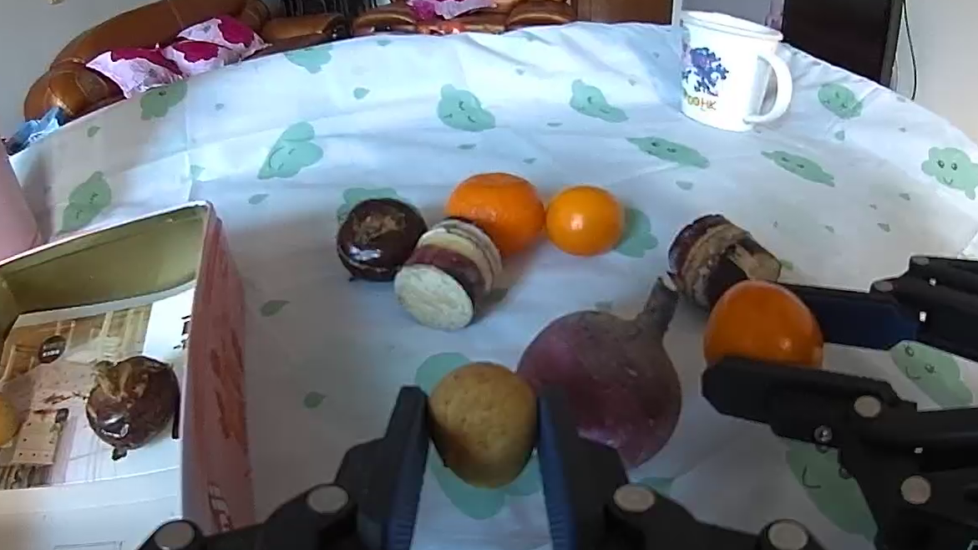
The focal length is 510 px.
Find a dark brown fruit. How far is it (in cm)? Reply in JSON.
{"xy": [382, 231], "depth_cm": 22.7}
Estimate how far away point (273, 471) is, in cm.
15.3
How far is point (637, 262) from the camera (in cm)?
24.5
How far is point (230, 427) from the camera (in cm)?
14.8
